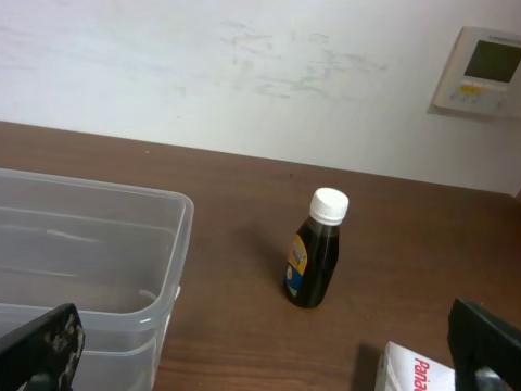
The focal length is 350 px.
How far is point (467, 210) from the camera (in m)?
0.612
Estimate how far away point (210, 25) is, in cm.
53.7
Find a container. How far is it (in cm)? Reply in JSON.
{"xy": [29, 242], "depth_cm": 29.6}
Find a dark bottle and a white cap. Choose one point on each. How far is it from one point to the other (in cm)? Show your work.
Dark bottle: at (312, 265), depth ≈ 31.3 cm
White cap: at (331, 201), depth ≈ 29.4 cm
Offset in the image plane ≈ 5.9 cm
Depth offset = 31.3 - 29.4 = 1.9 cm
Total distance = √(offset in the image plane² + depth offset²) = √(5.9² + 1.9²) = 6.2 cm
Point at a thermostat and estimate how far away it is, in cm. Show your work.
Location: (487, 74)
Edges: (479, 112), (494, 31)
Apparent size = √((494 - 479)² + (112 - 31)²) = 82 px
Physical size ≈ 13.1 cm
Depth = focal length · physical size / apparent size = 350 · 13.1 / 82 = 55.9 cm
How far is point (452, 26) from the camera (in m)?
0.552
